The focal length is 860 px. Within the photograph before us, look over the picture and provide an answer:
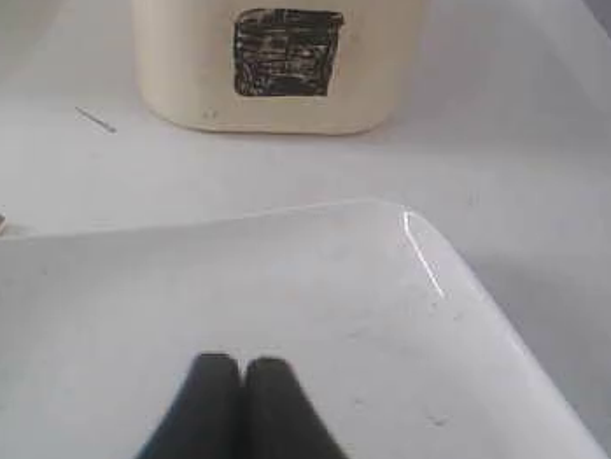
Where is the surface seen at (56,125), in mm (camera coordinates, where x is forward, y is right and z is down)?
(489, -144, -60)

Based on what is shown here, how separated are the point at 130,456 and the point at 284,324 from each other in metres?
0.091

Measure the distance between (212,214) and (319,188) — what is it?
6.3 centimetres

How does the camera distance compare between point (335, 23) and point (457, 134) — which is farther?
point (457, 134)

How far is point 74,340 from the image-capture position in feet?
1.162

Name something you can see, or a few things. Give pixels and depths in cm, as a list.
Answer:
- plate [209, 307]: 37.7 cm

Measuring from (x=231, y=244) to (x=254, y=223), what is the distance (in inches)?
0.57

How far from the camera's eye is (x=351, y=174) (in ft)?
1.578

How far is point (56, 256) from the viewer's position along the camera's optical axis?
36.8cm

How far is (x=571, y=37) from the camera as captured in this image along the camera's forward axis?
2.166ft

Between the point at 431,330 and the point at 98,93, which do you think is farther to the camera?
the point at 98,93

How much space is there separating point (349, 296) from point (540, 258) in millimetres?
108

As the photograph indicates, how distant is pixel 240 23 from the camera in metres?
0.413

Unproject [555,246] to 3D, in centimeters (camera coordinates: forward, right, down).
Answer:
(44.9, 12.6, 0.8)

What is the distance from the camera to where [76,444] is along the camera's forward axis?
0.316 meters

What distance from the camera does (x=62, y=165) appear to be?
45.8 cm

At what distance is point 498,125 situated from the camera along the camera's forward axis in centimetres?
54.2
